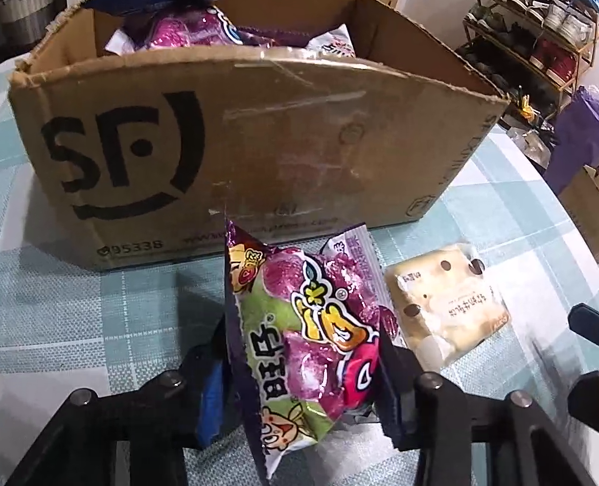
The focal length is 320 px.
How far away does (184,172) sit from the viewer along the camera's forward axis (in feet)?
0.34

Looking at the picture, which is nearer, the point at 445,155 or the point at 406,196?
the point at 445,155

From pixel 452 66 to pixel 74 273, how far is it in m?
0.23

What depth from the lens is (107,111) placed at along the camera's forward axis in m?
0.07

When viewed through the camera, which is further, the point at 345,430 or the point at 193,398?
the point at 345,430

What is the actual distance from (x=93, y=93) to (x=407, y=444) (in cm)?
12.2

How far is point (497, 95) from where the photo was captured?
0.12 m

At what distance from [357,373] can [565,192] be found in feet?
5.51

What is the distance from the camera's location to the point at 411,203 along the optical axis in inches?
6.92

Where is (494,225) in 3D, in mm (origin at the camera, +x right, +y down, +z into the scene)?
(160, -14, 224)

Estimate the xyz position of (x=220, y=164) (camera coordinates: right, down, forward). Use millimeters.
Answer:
(-28, -27, 105)

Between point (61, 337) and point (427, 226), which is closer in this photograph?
point (61, 337)

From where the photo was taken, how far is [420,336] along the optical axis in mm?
133

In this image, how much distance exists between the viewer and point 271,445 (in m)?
0.07

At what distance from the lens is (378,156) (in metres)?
0.13

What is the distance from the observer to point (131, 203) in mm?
107

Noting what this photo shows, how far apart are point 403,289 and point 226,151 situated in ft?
0.33

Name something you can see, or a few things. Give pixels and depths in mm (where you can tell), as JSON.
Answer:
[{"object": "SF cardboard box", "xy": [259, 148], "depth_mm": 105}, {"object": "bench", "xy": [3, 307]}, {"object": "purple candy bag", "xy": [310, 347], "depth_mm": 84}]
